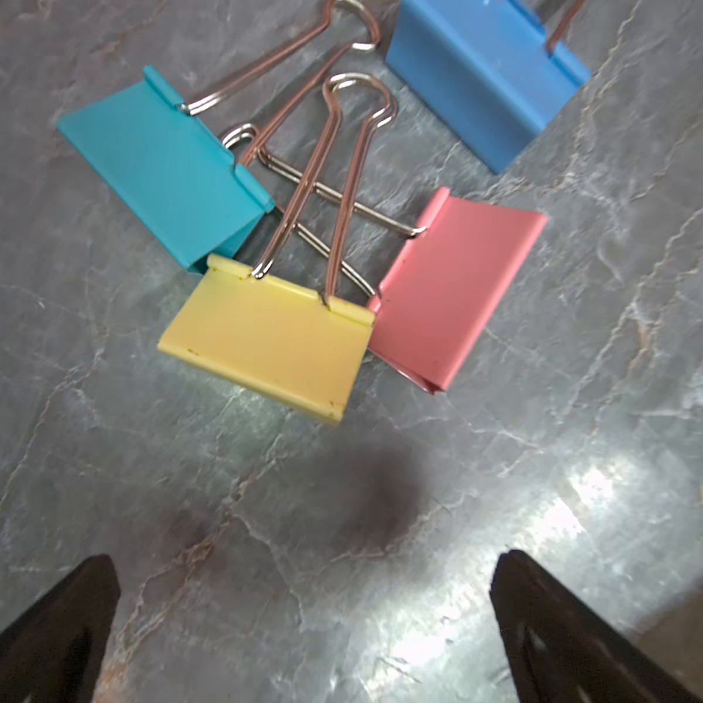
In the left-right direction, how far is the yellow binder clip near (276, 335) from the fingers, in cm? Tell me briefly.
Something like 0.8 centimeters to the left.
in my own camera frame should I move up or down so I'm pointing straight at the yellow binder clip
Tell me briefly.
Up from the camera's view.
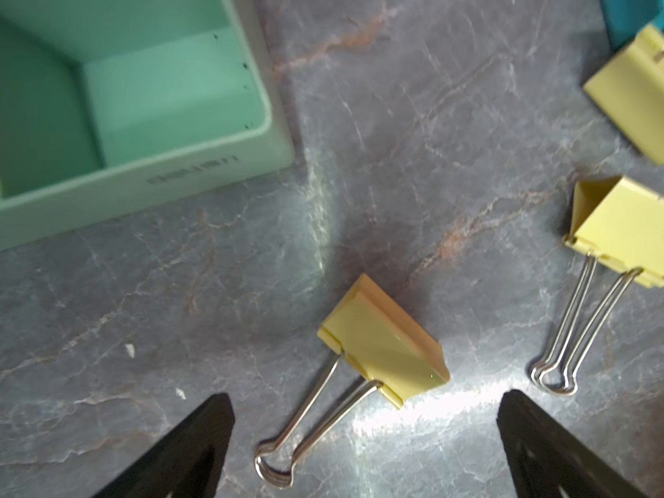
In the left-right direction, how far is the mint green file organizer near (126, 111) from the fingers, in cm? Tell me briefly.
Something like 10.3 centimeters to the left.
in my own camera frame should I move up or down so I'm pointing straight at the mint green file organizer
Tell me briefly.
Up from the camera's view.
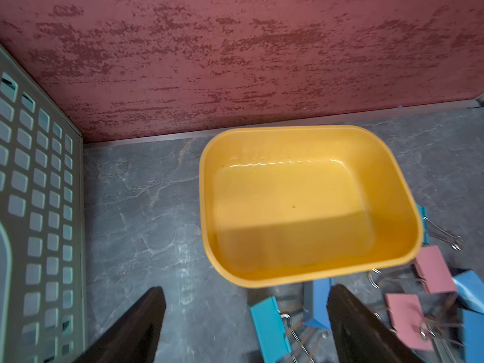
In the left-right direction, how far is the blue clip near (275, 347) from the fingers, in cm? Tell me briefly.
Something like 3.0 centimeters to the right.
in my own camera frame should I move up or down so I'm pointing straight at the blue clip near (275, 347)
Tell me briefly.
Down from the camera's view.
